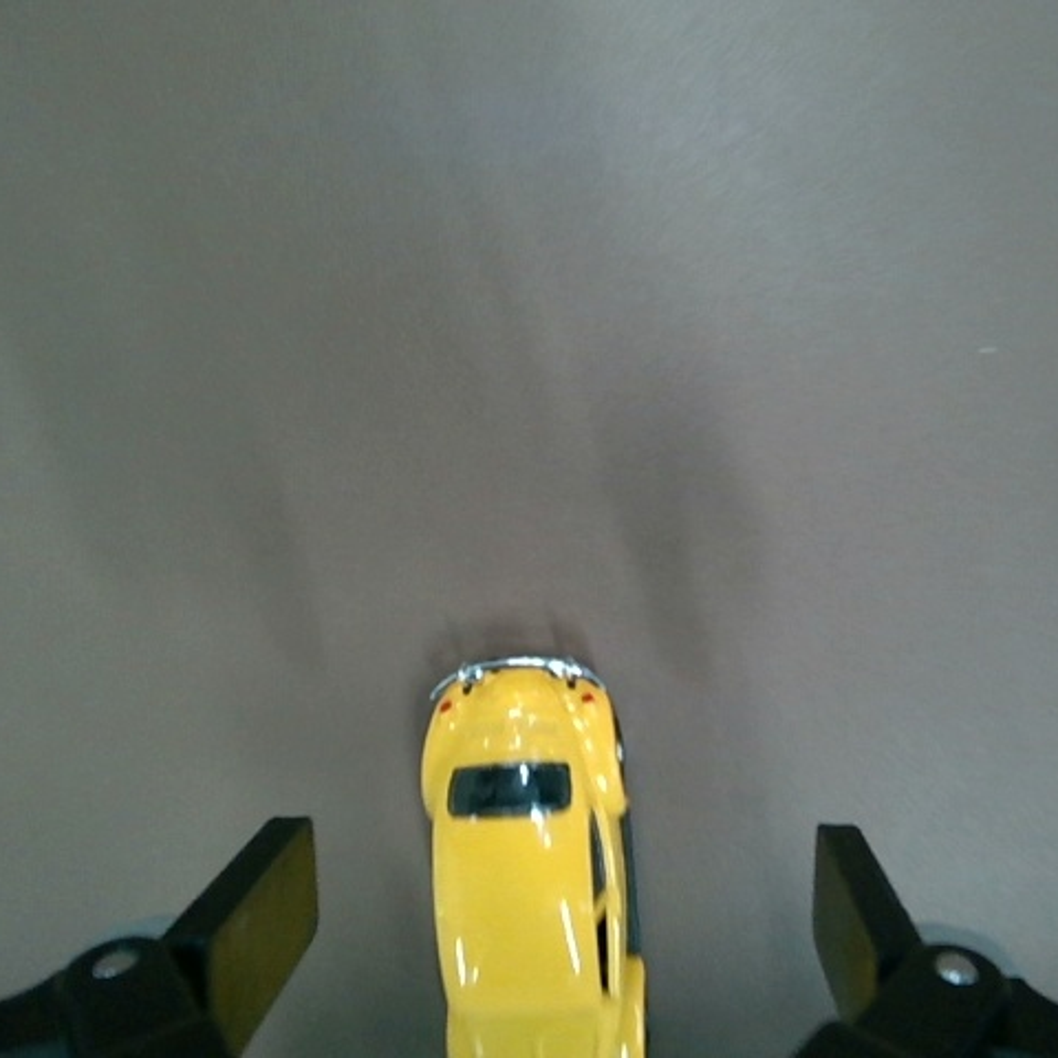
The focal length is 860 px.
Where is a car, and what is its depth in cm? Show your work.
Location: (525, 871)
Edge pixels: (433, 871), (628, 853)
Size in the image = √((628 - 433)² + (871 - 853)²) = 196 px
Physical size ≈ 4.3 cm
Depth = focal length × physical size / size in the image = 860 × 4.3 / 196 = 18.9 cm
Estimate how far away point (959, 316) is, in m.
0.197
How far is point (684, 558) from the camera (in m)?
0.204
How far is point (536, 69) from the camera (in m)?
0.195
